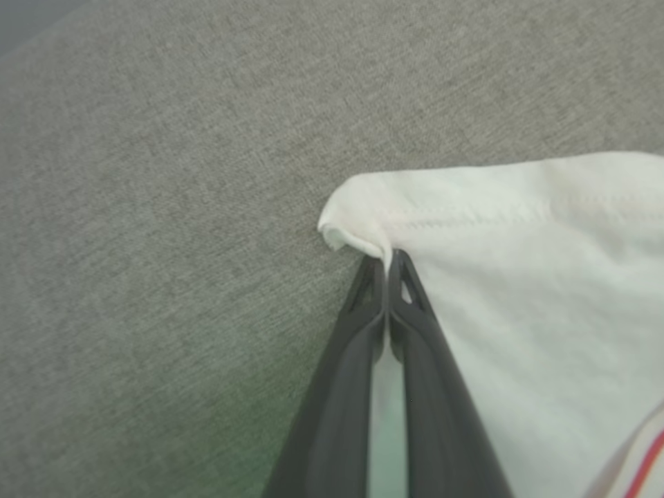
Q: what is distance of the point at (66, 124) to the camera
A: That's 0.111 m.
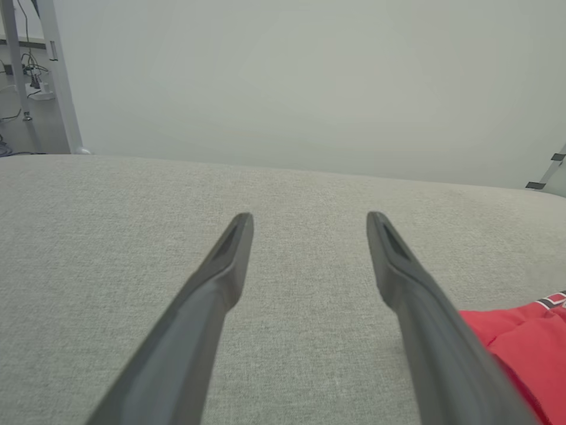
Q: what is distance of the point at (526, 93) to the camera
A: That's 0.605 m.
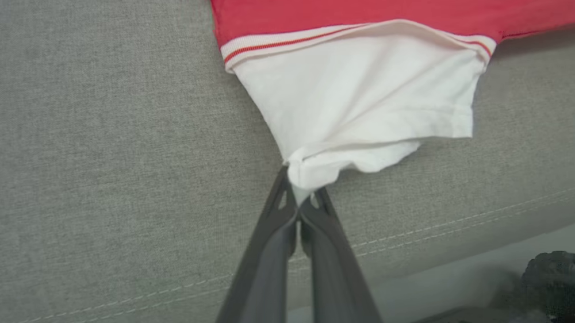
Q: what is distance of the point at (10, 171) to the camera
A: That's 0.144 m.
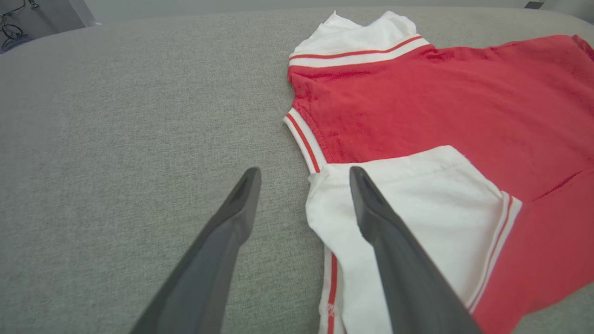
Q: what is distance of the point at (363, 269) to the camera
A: That's 0.134 m.
